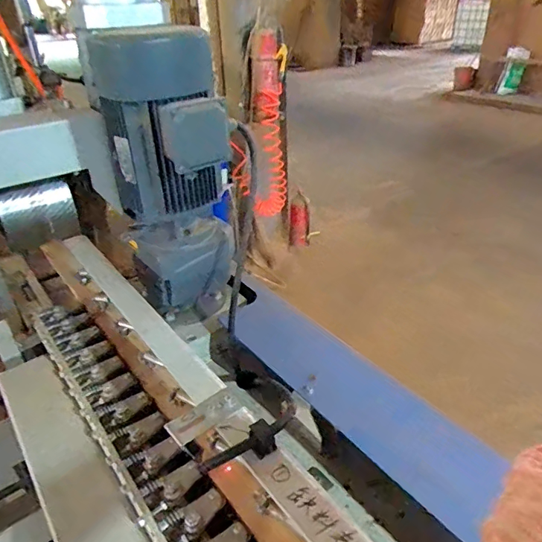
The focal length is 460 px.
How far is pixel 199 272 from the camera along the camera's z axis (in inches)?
35.83

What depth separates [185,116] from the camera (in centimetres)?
67.7

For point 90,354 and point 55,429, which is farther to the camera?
point 90,354

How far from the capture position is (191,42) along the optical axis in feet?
2.803

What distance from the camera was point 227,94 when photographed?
227.5 centimetres

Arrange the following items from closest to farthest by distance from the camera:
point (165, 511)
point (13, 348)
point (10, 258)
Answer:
point (165, 511), point (13, 348), point (10, 258)

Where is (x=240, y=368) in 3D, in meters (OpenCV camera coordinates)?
(-0.057, 0.186, 0.873)

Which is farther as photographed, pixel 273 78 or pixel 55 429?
pixel 273 78

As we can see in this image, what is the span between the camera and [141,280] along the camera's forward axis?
108.1cm

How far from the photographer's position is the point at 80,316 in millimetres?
974

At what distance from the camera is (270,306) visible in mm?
937

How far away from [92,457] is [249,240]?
185.6 cm

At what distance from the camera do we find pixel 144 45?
2.456ft

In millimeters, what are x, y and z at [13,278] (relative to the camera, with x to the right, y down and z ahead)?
(-677, 21, 1209)

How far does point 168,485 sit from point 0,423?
2.067 ft

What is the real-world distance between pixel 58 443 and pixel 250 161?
1.812 metres

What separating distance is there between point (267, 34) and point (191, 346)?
71.27 inches

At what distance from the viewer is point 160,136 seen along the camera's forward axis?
75.4cm

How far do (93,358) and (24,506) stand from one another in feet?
0.887

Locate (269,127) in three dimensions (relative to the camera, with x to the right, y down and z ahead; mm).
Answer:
(-6, -740, 2372)

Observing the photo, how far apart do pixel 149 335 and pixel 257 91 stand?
67.93 inches

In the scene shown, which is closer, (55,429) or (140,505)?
(140,505)

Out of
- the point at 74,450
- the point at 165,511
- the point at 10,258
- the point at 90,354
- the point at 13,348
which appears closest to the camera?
the point at 165,511
